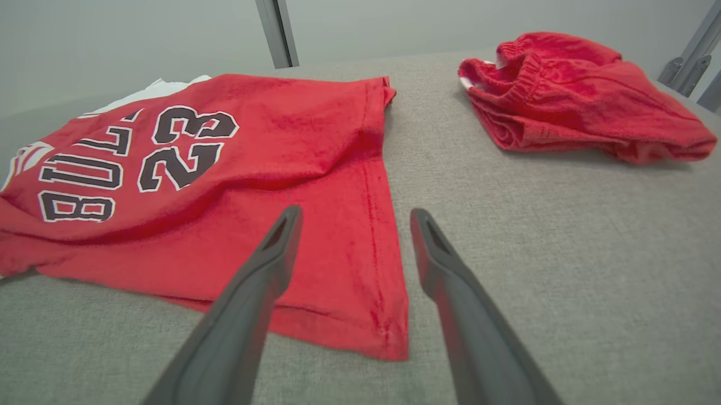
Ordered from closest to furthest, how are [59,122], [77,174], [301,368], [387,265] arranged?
1. [301,368]
2. [387,265]
3. [77,174]
4. [59,122]

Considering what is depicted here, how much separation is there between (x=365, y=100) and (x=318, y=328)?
169 mm

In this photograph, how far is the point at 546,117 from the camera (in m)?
0.198

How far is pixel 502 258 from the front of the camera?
0.165 metres

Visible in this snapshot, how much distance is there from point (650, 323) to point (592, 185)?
95 millimetres

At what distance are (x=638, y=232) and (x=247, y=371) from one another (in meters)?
0.228

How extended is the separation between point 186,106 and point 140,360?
218 mm

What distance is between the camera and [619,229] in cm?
17.0

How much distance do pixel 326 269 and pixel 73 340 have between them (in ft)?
0.518

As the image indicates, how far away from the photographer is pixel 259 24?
626mm

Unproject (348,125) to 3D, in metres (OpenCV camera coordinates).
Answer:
(-0.008, -0.058, 0.214)

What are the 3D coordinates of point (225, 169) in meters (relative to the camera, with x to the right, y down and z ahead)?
(-0.100, -0.023, 0.205)

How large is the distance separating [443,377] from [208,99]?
0.298 metres

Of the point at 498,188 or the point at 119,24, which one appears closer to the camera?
the point at 498,188

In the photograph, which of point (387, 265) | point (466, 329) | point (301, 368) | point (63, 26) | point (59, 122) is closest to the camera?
point (466, 329)

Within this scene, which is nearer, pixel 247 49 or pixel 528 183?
pixel 528 183

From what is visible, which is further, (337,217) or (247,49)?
(247,49)

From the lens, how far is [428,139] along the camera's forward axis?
0.238 m

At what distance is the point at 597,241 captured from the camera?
0.166 metres

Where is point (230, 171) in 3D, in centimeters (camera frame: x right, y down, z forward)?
(-9.4, -2.0, 20.1)

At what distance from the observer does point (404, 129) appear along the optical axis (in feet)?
0.822

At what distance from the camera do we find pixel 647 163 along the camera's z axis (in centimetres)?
20.1

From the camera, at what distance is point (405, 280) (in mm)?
160
